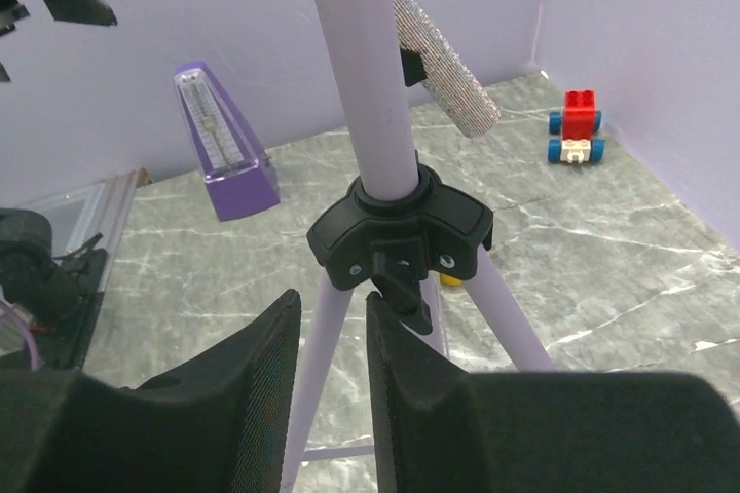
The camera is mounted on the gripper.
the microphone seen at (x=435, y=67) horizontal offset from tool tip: Right: 77 millimeters
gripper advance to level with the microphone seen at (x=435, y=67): 271 millimeters
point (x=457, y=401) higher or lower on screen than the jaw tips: Lower
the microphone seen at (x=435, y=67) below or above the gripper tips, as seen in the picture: Above
